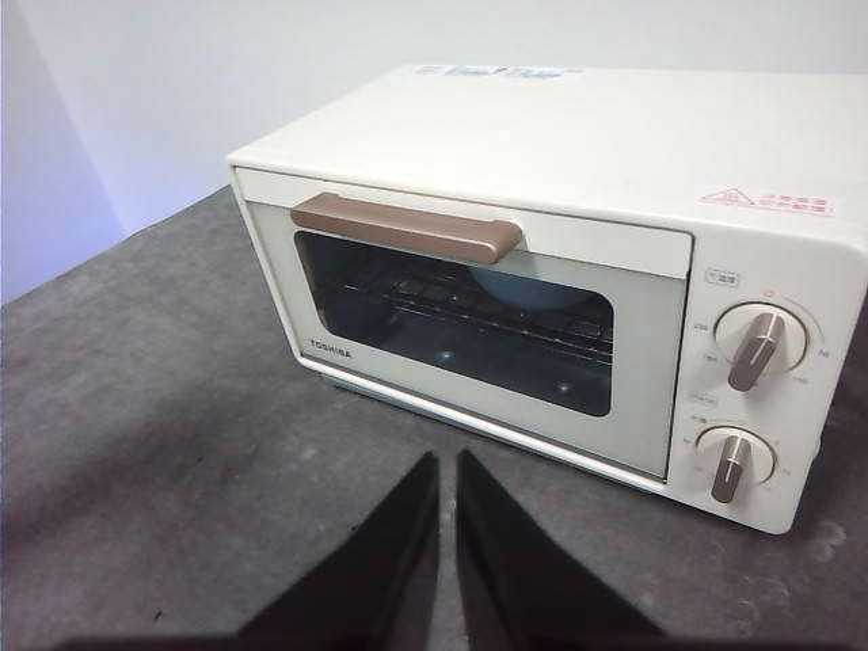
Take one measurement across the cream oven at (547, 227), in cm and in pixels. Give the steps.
Actual span: about 28.1 cm
Edge pixels: (542, 454), (552, 69)
Span in pixels = sqrt((552 - 542)^2 + (454 - 69)^2) = 385 px
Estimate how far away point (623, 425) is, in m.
0.347
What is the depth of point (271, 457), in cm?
46.0
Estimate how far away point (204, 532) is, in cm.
41.1
